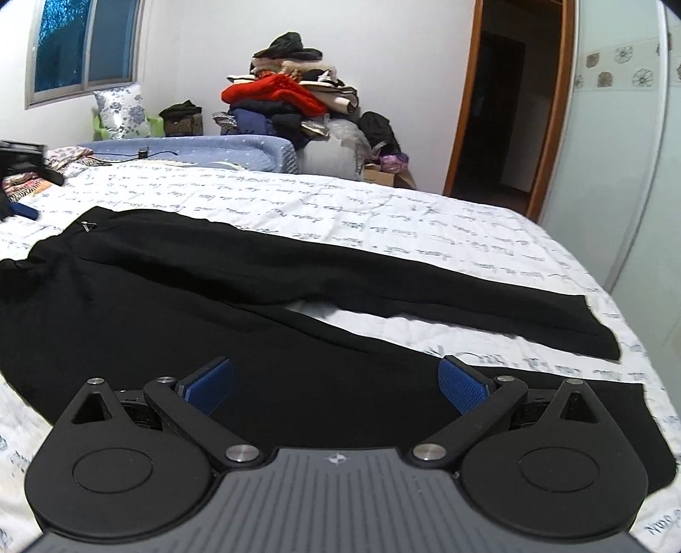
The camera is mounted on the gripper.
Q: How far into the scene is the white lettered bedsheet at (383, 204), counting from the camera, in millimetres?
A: 604 mm
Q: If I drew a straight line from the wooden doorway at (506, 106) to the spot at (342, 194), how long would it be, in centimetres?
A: 330.3 cm
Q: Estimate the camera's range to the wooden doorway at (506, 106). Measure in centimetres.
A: 272.3 cm
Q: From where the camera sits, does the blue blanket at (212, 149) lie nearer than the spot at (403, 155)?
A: yes
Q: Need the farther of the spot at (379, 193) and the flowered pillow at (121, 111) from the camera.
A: the flowered pillow at (121, 111)
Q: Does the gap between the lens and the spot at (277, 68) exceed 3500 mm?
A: no
